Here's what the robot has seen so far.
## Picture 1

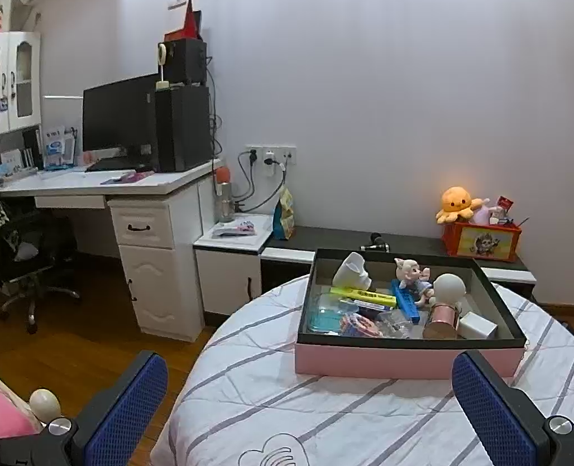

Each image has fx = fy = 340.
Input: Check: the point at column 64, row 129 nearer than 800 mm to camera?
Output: nope
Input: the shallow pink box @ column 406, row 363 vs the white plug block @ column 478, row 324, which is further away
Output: the white plug block
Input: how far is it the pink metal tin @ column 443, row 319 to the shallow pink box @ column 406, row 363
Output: 87 mm
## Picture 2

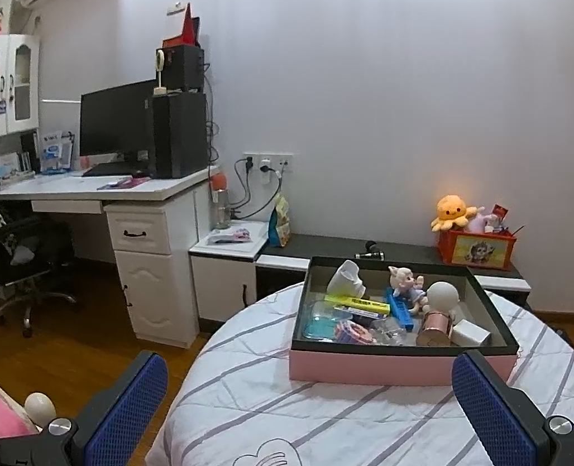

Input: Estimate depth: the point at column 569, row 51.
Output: 1098 mm
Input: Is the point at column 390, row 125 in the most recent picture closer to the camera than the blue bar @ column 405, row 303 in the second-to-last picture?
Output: nope
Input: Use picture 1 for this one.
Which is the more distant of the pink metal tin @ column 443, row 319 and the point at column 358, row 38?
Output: the point at column 358, row 38
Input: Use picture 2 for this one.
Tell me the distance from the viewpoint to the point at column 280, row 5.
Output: 1388 mm
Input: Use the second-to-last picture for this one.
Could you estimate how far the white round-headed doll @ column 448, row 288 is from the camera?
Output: 446 mm
